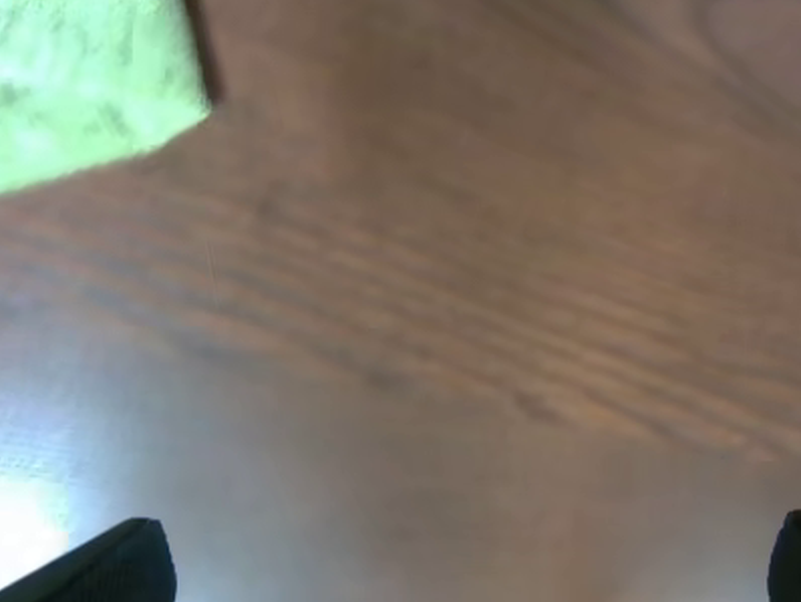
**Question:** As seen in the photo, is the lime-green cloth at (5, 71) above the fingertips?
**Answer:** Yes.

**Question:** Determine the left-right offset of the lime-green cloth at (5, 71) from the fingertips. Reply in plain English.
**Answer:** Something like 164 mm to the left.

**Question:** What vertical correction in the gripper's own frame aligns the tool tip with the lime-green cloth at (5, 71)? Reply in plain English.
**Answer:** It's 49 mm up.

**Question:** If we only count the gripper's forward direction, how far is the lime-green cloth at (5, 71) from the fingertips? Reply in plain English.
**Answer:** The lime-green cloth at (5, 71): 177 mm.

